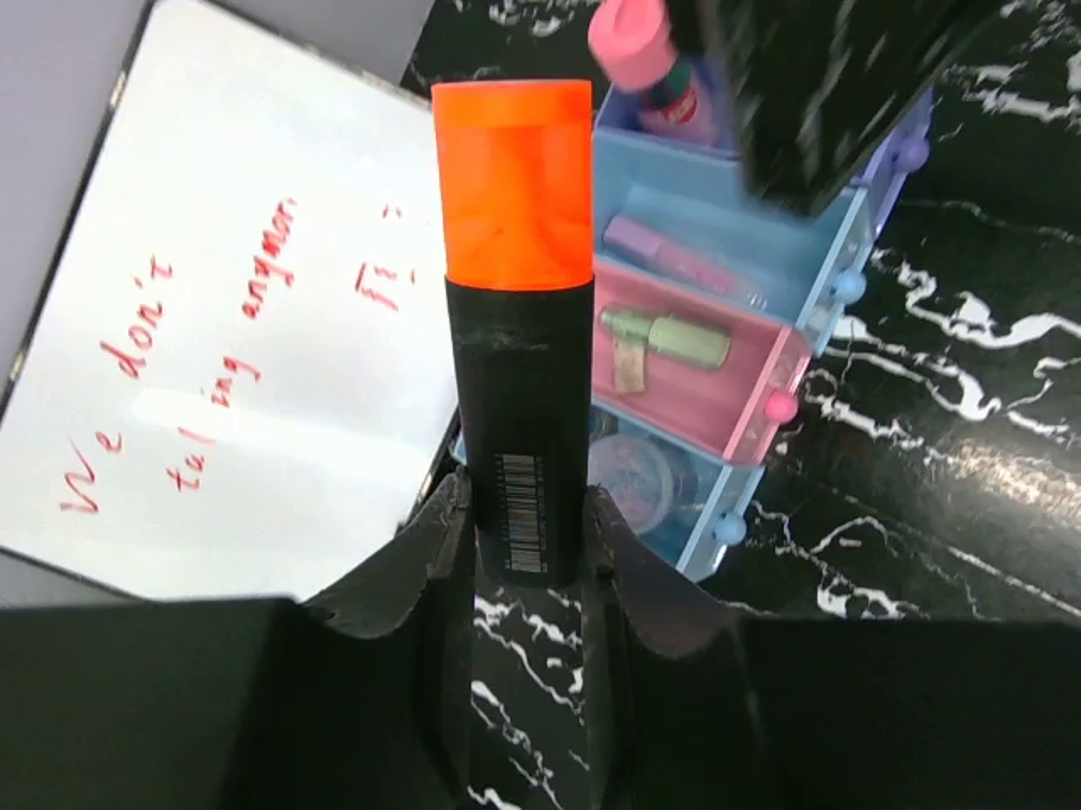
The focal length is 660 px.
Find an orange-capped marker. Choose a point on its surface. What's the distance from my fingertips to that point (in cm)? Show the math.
Where the fingertips would meet: pixel (534, 496), depth ≈ 14.9 cm
Orange-capped marker: pixel (516, 161), depth ≈ 10.4 cm
Forward = object depth − fingertip depth = 10.4 − 14.9 = -4.5 cm
Right of the fingertips ≈ -0.2 cm
Down from the fingertips ≈ -5.9 cm
Total distance = √(forward² + right² + down²) = √((-4.5)² + (-0.2)² + (-5.9)²) = 7.4 cm
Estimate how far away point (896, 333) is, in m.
0.372
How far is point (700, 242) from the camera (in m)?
0.431
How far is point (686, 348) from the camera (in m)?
0.408
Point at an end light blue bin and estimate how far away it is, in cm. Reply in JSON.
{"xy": [684, 193], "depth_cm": 43.3}
